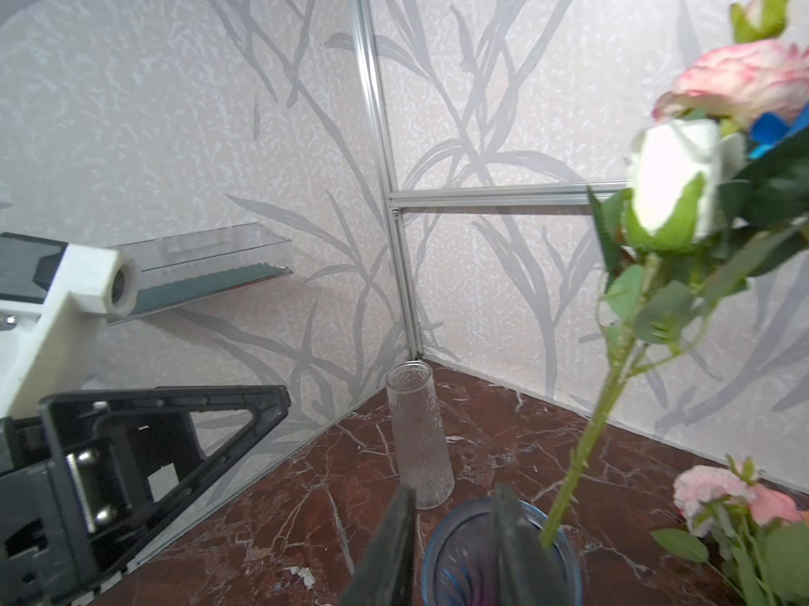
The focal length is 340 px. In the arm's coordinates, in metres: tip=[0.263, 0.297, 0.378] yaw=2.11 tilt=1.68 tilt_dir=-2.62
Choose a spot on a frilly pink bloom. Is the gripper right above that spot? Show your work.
Frilly pink bloom: pixel (743, 81)
Where the gripper would land: below the picture
Gap right in the picture ≈ 0.160 m
Gap up in the picture ≈ 0.119 m
Picture right, in the arm's axes = (cos(yaw), sin(yaw)) = (cos(2.11), sin(2.11)) = (-0.513, 0.858)
Picture up, in the arm's axes = (-sin(yaw), cos(yaw)) = (-0.858, -0.513)
Move = gap right × picture right + gap up × picture up = 0.160 × (-0.513, 0.858) + 0.119 × (-0.858, -0.513) = (-0.184, 0.076) m
Goal = tip + move = (0.263, 0.297) + (-0.184, 0.076) = (0.079, 0.373) m
Length of the move = √((-0.184)² + 0.076²) = 0.199 m
Lined up (within 0.02 m)? 0.199 ≥ 0.02, so no
